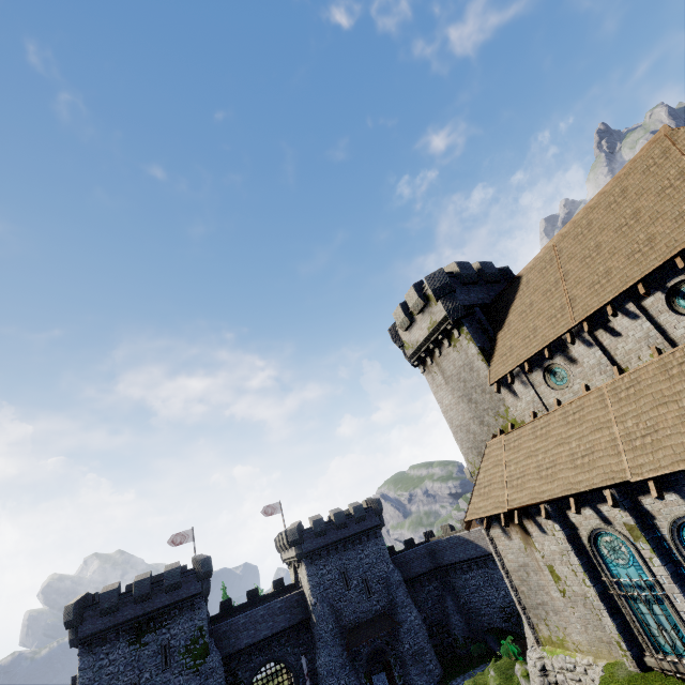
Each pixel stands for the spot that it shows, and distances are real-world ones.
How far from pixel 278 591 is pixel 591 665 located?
35.7 meters

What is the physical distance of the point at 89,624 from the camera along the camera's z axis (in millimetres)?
29406

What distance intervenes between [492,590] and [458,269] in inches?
1425

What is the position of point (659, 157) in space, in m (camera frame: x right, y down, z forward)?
(13.09, -7.62, 14.13)

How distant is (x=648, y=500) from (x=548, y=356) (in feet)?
22.0

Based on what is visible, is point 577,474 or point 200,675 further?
point 200,675

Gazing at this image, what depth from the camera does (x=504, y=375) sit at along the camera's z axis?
18859 millimetres

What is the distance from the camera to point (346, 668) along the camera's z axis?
32.5m

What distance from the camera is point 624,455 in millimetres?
11711

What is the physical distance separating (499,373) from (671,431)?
29.4ft

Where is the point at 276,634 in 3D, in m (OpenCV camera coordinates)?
(-6.77, 29.99, 35.22)

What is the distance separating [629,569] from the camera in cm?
1210

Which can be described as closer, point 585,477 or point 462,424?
point 585,477

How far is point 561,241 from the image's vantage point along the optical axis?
60.6 ft

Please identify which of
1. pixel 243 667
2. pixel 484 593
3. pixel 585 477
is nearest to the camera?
pixel 585 477

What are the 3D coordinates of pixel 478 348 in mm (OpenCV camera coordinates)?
(8442, 364, 21188)

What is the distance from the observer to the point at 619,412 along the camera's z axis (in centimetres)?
1250

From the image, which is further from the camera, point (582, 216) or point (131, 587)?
point (131, 587)

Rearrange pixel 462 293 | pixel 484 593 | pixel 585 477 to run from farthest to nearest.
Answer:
pixel 484 593 > pixel 462 293 > pixel 585 477

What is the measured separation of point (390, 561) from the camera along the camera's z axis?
1555 inches

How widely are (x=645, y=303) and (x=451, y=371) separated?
1169 cm

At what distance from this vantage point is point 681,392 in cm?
1079

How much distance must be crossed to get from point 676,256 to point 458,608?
4290 centimetres
